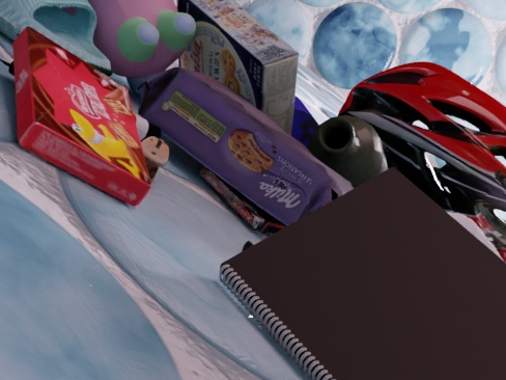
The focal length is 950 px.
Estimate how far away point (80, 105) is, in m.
0.623
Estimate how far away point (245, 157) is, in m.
0.769
